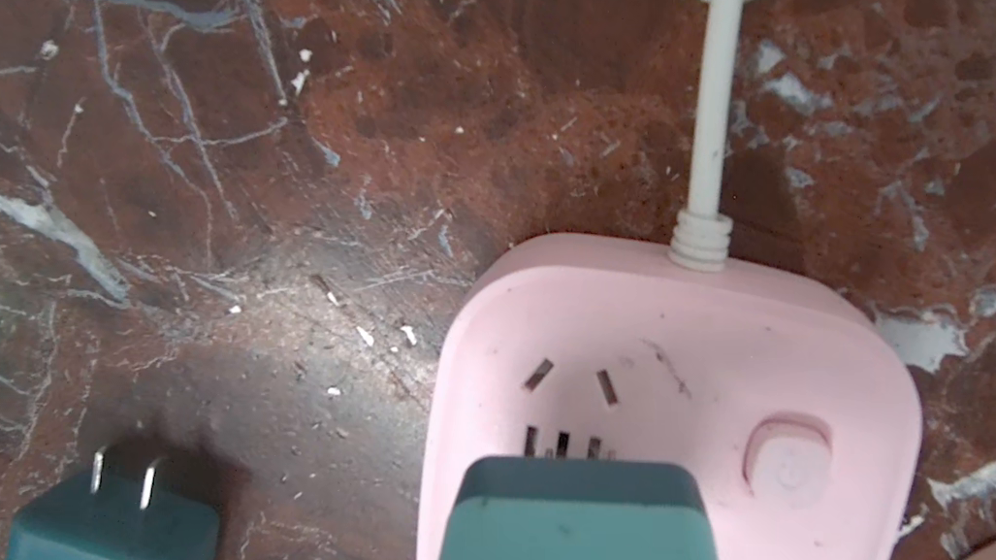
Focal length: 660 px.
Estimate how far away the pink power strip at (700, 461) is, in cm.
13.2
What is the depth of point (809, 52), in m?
0.139
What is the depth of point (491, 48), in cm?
14.3
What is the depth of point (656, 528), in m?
0.097
